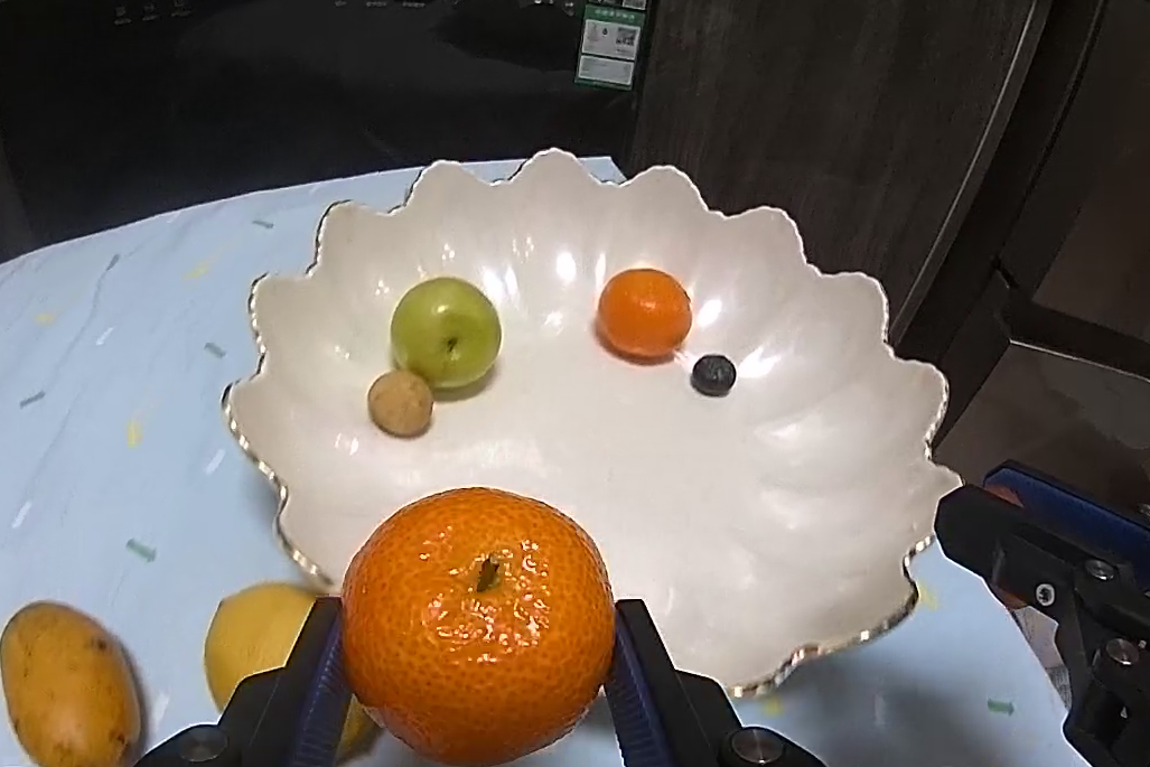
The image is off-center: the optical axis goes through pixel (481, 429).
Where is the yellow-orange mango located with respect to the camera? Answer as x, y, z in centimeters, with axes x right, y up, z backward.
(-13.1, -8.0, -18.3)
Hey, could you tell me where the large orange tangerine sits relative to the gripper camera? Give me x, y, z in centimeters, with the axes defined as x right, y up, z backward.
(0.0, -2.7, -9.6)
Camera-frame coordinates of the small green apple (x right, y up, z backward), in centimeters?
(-1.4, 4.5, -28.3)
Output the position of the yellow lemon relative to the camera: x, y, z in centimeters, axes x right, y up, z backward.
(-6.2, -5.9, -18.6)
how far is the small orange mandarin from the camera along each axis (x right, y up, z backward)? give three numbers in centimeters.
(7.7, 5.9, -31.0)
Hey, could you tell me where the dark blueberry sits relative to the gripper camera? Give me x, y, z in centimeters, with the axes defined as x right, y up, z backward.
(11.1, 3.0, -30.9)
